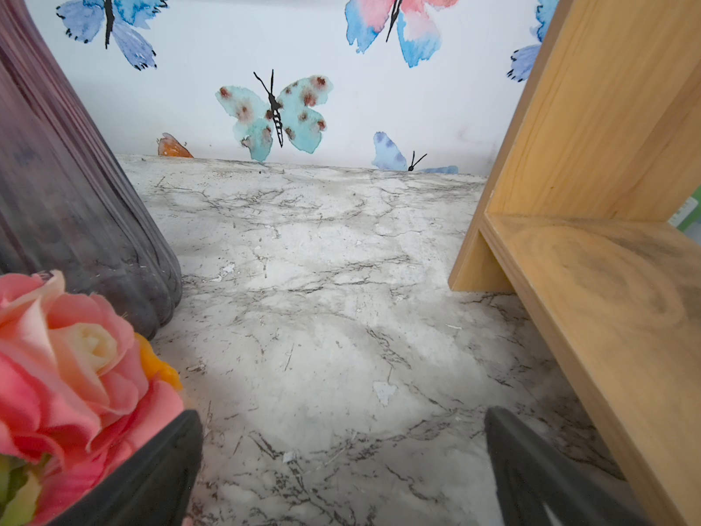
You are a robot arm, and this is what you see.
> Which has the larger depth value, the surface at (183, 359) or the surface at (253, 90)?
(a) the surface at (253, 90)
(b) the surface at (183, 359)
a
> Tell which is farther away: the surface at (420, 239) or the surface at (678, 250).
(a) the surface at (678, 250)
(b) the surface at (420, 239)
b
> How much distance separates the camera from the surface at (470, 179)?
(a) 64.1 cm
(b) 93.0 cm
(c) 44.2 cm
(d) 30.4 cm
c
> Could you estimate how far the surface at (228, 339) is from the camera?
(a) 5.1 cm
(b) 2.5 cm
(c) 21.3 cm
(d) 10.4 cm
c
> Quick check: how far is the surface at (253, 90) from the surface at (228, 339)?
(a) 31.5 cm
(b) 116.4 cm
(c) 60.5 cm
a
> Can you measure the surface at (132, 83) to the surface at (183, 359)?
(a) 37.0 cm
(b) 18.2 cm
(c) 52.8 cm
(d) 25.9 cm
a
